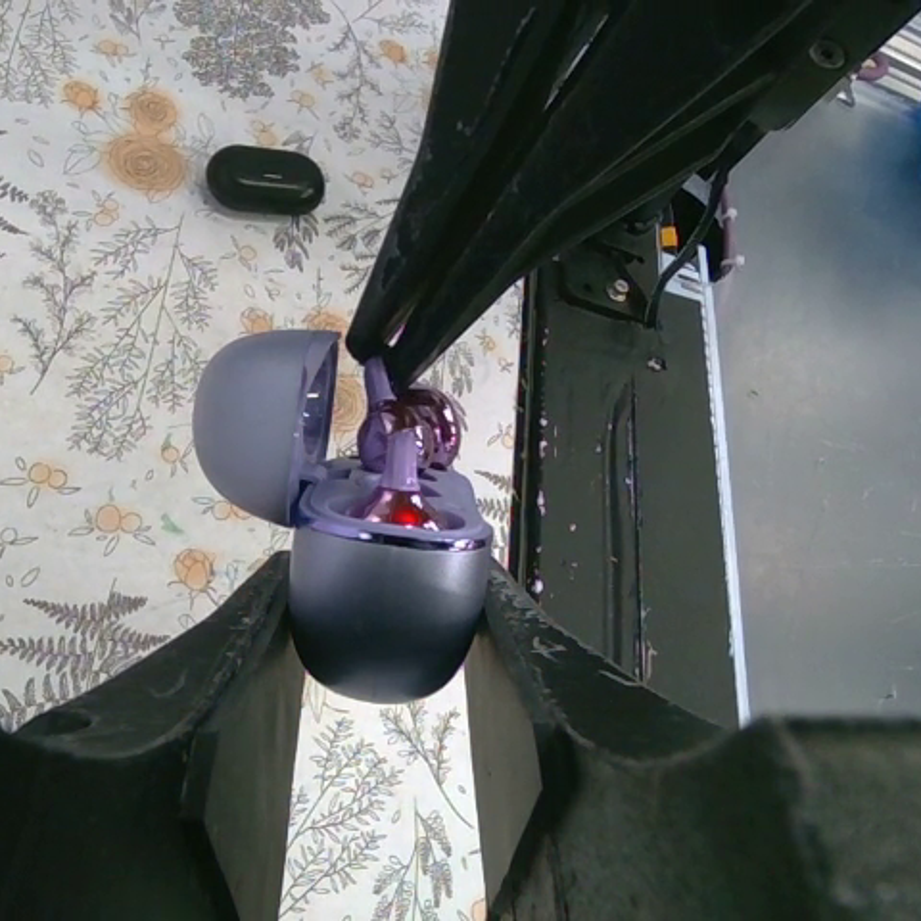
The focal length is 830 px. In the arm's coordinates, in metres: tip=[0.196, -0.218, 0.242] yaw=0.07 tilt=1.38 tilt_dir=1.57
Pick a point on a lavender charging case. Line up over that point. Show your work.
Lavender charging case: pixel (388, 584)
Where the gripper would land: (383, 573)
Offset right in the picture ≈ -0.012 m
Offset up in the picture ≈ -0.017 m
Picture right, in the arm's axes = (cos(yaw), sin(yaw)) = (cos(0.07), sin(0.07)) = (0.998, 0.070)
Picture up, in the arm's axes = (-sin(yaw), cos(yaw)) = (-0.070, 0.998)
Move = offset right × picture right + offset up × picture up = -0.012 × (0.998, 0.070) + (-0.017) × (-0.070, 0.998) = (-0.011, -0.018) m
Goal = tip + move = (0.196, -0.218) + (-0.011, -0.018) = (0.185, -0.236) m
Length of the move = √((-0.011)² + (-0.018)²) = 0.021 m
Lined up already (within 0.02 m)? 0.021 ≥ 0.02, so no
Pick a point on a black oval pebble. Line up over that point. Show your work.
Black oval pebble: pixel (263, 181)
Where the gripper would land: (383, 573)
Offset right in the picture ≈ -0.008 m
Offset up in the picture ≈ 0.301 m
Picture right, in the arm's axes = (cos(yaw), sin(yaw)) = (cos(0.07), sin(0.07)) = (0.998, 0.070)
Picture up, in the arm's axes = (-sin(yaw), cos(yaw)) = (-0.070, 0.998)
Move = offset right × picture right + offset up × picture up = -0.008 × (0.998, 0.070) + 0.301 × (-0.070, 0.998) = (-0.029, 0.300) m
Goal = tip + move = (0.196, -0.218) + (-0.029, 0.300) = (0.167, 0.082) m
Length of the move = √((-0.029)² + 0.300²) = 0.301 m
Lined up already (within 0.02 m)? 0.301 ≥ 0.02, so no
